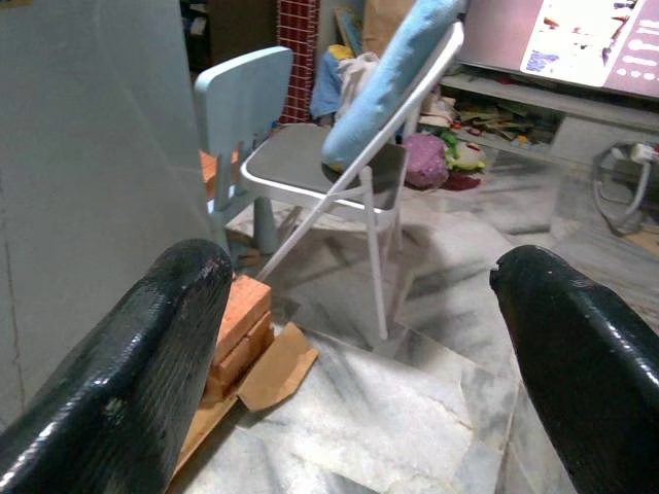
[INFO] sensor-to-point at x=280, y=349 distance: 96.0 centimeters
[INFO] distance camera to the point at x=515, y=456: 88.9 centimeters
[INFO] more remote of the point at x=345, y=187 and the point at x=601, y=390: the point at x=345, y=187
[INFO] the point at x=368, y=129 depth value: 84.3 centimeters
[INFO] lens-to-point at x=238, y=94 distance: 87.4 centimeters
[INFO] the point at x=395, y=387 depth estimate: 98.0 centimeters
